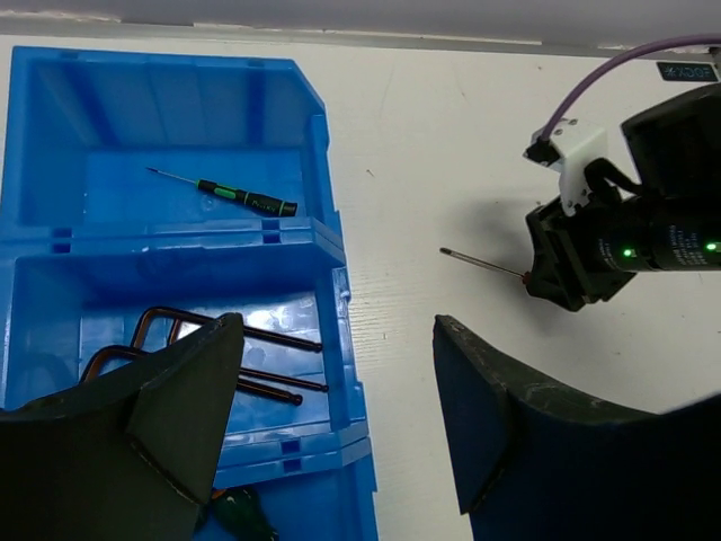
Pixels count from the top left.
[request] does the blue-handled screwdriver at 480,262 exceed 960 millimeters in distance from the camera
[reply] No
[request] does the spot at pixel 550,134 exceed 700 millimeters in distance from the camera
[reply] No
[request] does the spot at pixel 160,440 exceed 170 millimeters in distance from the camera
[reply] No
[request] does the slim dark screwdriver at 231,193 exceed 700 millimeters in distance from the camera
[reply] No
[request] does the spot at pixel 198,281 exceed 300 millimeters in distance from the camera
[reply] Yes
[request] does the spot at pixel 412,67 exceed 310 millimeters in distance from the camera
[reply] Yes
